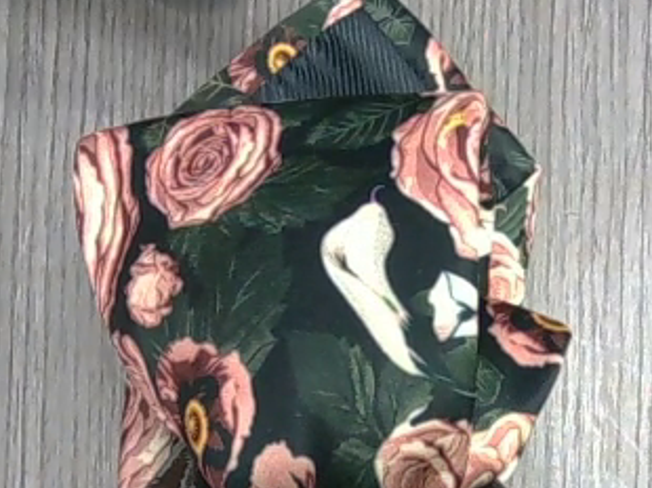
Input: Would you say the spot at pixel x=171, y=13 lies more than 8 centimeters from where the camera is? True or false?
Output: true
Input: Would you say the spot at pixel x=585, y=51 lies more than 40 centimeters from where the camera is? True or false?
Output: false
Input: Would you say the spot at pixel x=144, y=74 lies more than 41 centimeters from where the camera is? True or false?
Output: false
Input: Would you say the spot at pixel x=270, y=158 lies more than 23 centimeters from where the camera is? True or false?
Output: false
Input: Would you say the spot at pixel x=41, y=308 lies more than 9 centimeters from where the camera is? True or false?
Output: true
